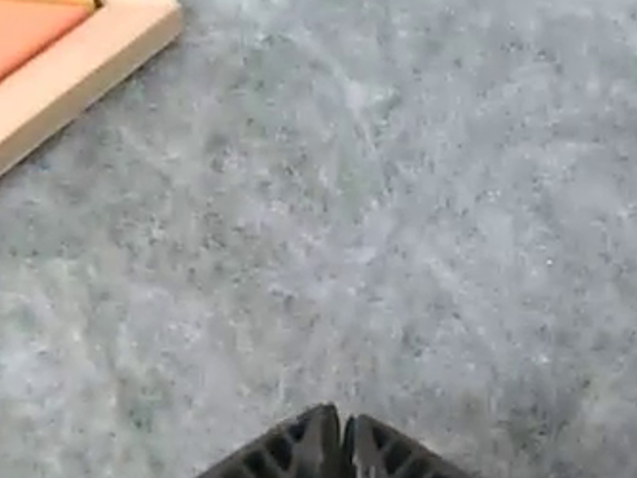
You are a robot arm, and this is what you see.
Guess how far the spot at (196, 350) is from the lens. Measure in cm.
About 16.1 centimetres.

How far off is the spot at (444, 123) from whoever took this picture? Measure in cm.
It's roughly 18.3 centimetres from the lens.

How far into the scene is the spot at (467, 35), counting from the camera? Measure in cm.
It's roughly 19.0 centimetres from the lens.

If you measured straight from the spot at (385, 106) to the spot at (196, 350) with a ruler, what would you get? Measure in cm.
Somewhere around 6.4 centimetres.

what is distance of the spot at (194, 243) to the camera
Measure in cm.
Roughly 16.9 centimetres.

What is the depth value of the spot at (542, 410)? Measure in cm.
Its depth is about 16.2 centimetres.

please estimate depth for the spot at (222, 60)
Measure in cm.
About 18.3 centimetres from the camera.

